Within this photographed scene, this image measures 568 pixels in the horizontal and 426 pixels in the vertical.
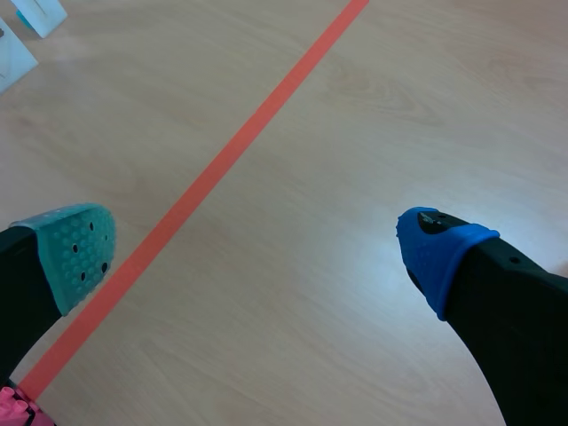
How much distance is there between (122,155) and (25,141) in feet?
0.368

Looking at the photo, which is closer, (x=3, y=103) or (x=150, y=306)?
(x=150, y=306)

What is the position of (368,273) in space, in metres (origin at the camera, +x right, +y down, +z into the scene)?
(0.069, 0.054, 0.302)

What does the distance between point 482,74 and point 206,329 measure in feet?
1.296

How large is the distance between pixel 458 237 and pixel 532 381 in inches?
1.29

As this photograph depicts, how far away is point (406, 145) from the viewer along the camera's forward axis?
35.3 centimetres

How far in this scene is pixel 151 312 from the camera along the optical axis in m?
0.293

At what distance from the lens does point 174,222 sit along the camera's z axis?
1.067ft

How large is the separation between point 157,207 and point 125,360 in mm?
136

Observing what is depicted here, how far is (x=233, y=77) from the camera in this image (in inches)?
15.53

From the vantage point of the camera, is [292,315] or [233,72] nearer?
[292,315]

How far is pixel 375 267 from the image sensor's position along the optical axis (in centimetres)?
30.4

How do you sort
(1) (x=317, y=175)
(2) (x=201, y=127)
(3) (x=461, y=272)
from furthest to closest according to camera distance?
1. (2) (x=201, y=127)
2. (1) (x=317, y=175)
3. (3) (x=461, y=272)

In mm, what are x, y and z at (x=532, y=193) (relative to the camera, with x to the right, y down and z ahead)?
(233, -18, 329)

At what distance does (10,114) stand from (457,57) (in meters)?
0.511

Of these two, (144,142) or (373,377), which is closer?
(373,377)

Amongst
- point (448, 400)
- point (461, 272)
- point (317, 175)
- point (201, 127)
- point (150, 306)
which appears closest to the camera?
point (461, 272)

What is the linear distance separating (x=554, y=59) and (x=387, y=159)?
9.64 inches

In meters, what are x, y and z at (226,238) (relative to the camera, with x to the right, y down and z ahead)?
(-0.057, 0.025, 0.318)

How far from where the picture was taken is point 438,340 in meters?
0.280

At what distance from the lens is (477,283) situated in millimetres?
79

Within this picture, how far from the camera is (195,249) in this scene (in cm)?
31.4

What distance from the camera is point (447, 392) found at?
26.4 cm
